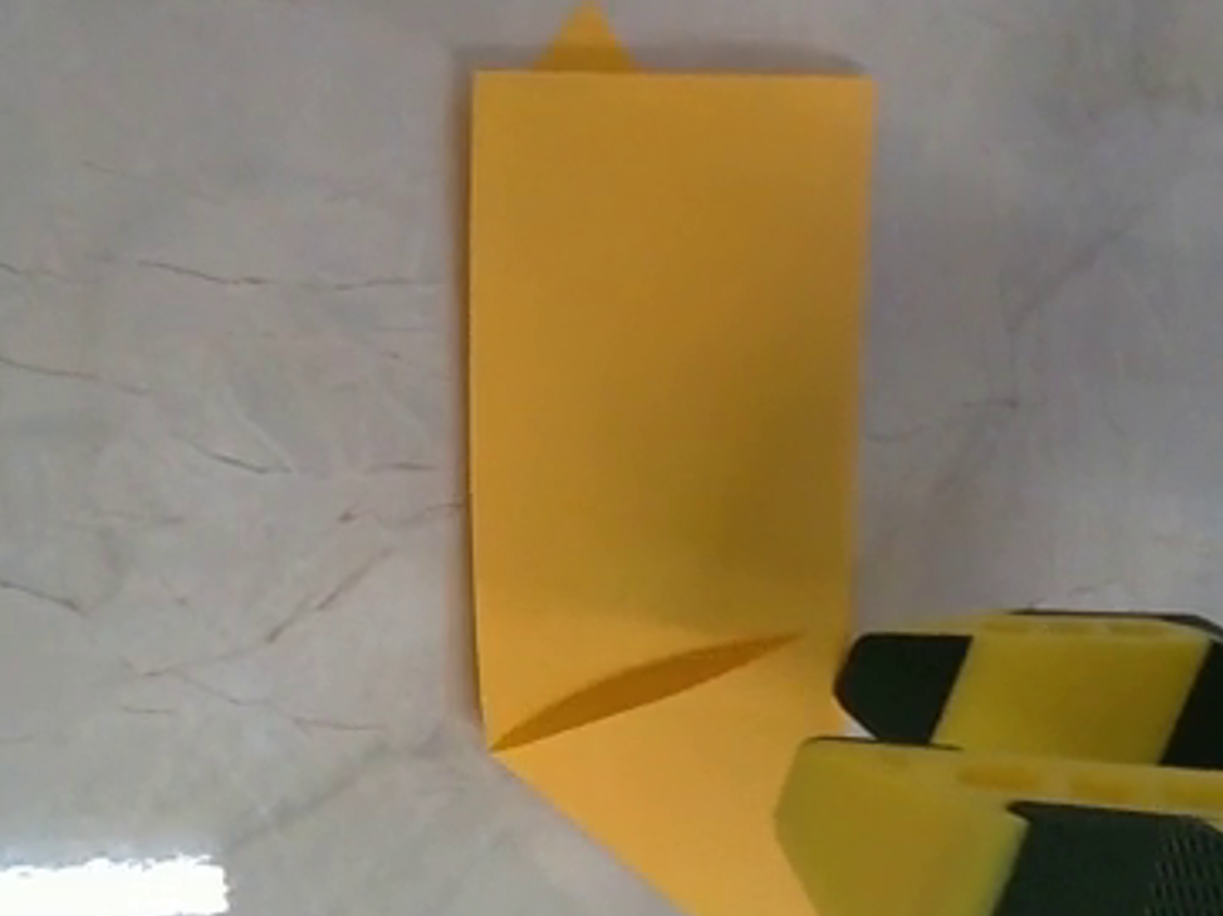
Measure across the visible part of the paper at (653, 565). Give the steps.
True span: about 13.7 cm
Opposite edges: (640, 873), (674, 76)
Span in pixels = sqrt((674 - 640)^2 + (873 - 76)^2) = 798 px
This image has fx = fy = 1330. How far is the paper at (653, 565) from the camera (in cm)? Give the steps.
Distance from the camera = focal length * true span / span in pixels = 1330 * 13.7 / 798 = 22.8 cm
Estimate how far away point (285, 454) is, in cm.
17.4
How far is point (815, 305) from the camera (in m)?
0.239
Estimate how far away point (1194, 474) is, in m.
0.359
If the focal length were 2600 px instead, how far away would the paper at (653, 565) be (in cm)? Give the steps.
Distance from the camera = focal length * true span / span in pixels = 2600 * 13.7 / 798 = 44.6 cm
